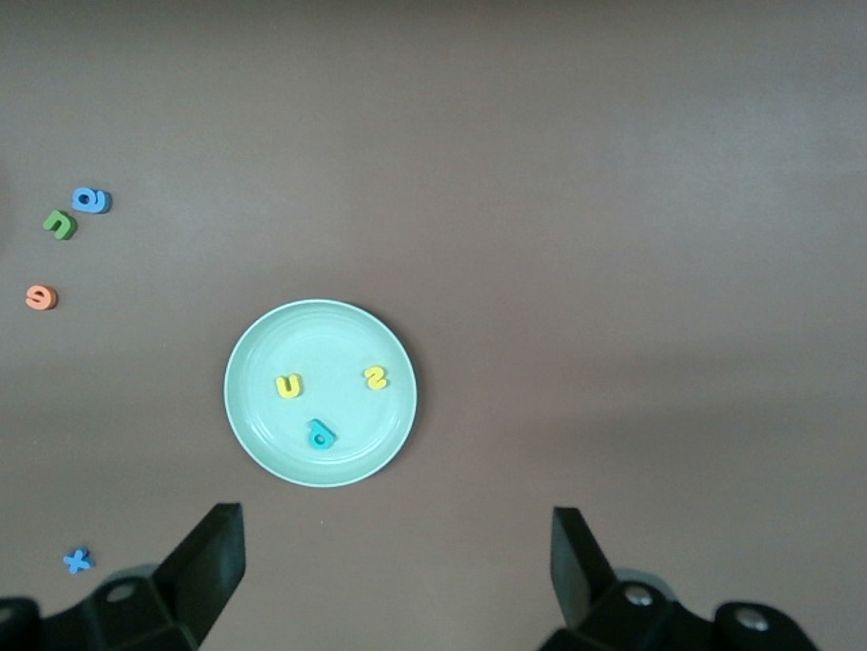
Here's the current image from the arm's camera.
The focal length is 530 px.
Q: Distance from the jaw tips to the blue plate near column 320, row 393 along the approach axis? No need to be exact.
A: Approximately 394 mm.
Q: Left or right: which way must the jaws travel to line up with the blue plate near column 320, row 393?
A: Left.
